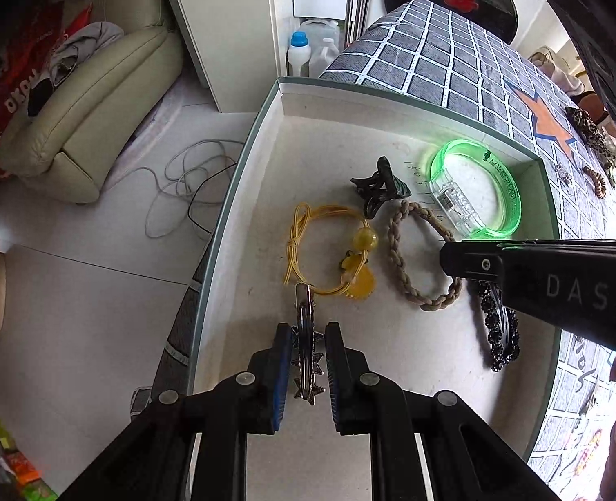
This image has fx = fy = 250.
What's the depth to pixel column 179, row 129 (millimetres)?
869 mm
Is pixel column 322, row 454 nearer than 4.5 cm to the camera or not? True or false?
false
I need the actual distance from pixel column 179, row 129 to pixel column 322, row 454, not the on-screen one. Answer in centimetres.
112.6 cm
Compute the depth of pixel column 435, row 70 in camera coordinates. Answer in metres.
0.199 m
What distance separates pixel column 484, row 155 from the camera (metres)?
0.152 m
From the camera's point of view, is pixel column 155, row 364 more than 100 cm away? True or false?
false
